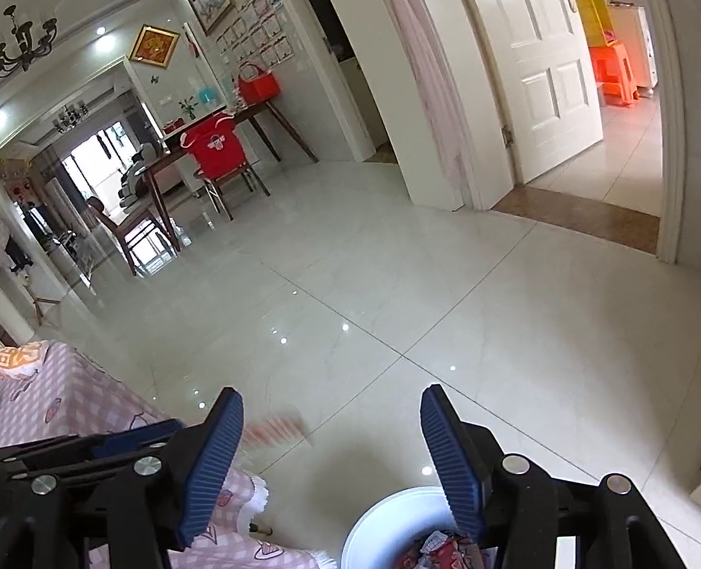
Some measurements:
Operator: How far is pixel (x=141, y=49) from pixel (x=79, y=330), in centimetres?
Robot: 328
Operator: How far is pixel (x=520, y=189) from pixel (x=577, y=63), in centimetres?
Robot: 83
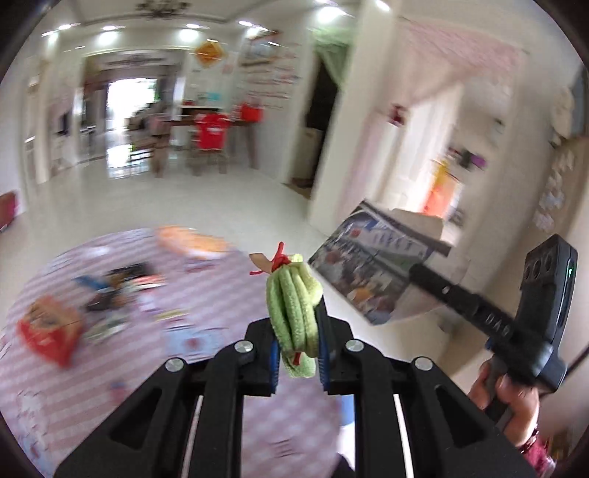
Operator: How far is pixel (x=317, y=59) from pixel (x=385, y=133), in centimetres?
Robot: 154
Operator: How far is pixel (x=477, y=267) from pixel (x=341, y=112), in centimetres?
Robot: 147
